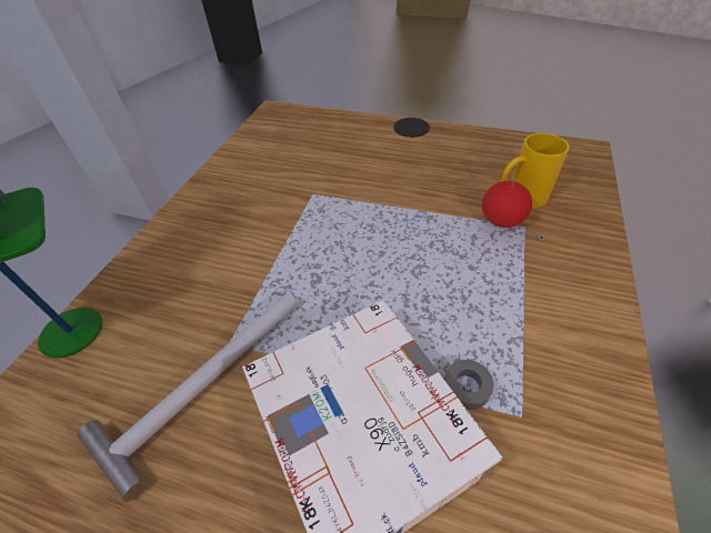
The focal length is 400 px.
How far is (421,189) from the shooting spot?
2.672 ft

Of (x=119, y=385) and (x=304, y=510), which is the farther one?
(x=119, y=385)

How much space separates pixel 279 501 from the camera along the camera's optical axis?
451mm

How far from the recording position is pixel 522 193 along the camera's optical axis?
67.6 centimetres

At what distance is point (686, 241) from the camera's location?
156.0 centimetres

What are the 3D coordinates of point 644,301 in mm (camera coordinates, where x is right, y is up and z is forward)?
(1001, -121, 1381)

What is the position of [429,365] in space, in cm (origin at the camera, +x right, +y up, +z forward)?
(9.1, -12.2, 49.1)

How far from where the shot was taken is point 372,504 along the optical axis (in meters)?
0.394

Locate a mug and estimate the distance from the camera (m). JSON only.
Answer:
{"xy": [539, 166], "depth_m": 0.698}

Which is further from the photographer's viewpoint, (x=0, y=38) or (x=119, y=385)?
(x=0, y=38)

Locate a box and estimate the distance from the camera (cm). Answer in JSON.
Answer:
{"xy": [367, 426], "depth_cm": 44.5}

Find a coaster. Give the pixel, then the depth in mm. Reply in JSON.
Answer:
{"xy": [411, 127], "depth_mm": 970}

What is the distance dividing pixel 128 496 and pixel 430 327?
428 millimetres

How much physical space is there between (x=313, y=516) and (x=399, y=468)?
0.317 feet

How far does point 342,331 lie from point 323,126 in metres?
0.643

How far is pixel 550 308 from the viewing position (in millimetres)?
610

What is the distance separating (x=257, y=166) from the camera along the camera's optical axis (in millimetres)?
892

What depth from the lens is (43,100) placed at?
1408 mm

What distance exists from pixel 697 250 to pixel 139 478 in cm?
191.2
